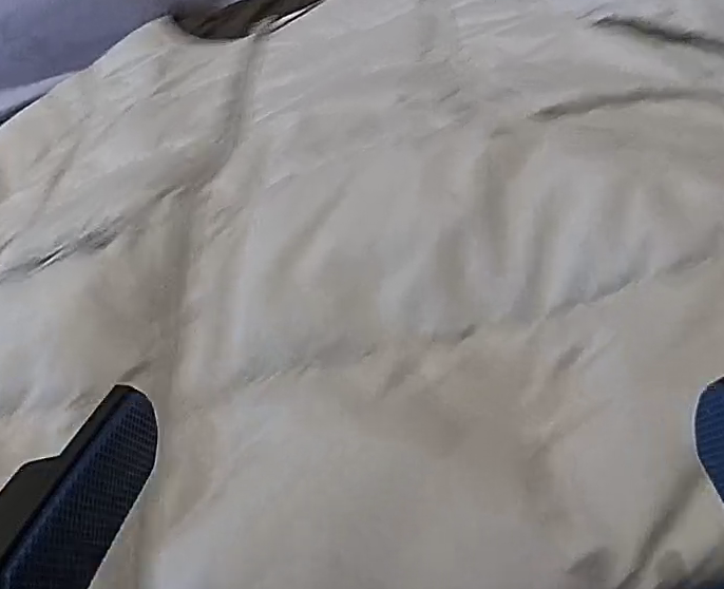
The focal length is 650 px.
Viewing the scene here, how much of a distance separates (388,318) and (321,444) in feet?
0.17

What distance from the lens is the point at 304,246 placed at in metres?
0.25

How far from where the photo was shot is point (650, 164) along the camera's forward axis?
215mm

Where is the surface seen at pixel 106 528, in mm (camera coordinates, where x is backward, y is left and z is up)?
(-98, 43, -40)

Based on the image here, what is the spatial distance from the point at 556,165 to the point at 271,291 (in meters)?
0.12

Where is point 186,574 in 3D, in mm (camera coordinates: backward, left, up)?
(-176, 53, -84)

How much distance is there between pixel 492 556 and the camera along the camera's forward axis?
6.11 inches

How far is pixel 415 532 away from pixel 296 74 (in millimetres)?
327

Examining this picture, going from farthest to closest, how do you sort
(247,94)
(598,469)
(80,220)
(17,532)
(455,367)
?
1. (247,94)
2. (80,220)
3. (455,367)
4. (598,469)
5. (17,532)

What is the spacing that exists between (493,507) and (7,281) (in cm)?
26.4

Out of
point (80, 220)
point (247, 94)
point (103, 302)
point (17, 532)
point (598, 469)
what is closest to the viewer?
point (17, 532)

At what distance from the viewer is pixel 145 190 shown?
32.1 centimetres

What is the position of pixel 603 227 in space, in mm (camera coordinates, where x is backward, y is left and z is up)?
(-208, -81, 21)

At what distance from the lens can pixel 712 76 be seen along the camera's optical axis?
0.807 feet

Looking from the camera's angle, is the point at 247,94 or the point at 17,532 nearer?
the point at 17,532

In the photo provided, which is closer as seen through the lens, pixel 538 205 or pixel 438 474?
pixel 438 474

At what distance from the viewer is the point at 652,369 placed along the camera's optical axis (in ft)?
0.56

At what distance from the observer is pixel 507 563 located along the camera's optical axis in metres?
0.15

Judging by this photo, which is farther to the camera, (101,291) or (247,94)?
(247,94)

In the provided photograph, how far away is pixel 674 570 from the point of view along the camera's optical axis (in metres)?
0.14

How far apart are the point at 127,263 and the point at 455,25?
0.24 metres

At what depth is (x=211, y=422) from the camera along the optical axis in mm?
225

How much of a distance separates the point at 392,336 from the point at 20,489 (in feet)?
0.49
